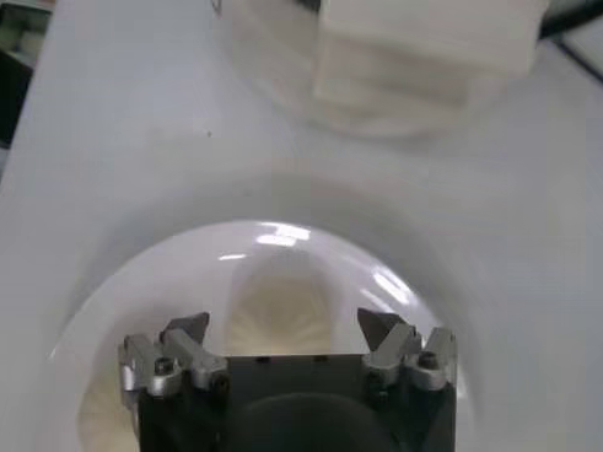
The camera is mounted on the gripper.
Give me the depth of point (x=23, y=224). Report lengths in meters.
~0.313 m
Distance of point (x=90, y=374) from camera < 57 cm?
Yes
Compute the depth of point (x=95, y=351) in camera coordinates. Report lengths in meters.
~0.285 m
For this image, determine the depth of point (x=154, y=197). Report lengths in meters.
~0.328 m
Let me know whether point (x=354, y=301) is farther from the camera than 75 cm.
No
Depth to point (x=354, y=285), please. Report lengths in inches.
~12.5 in
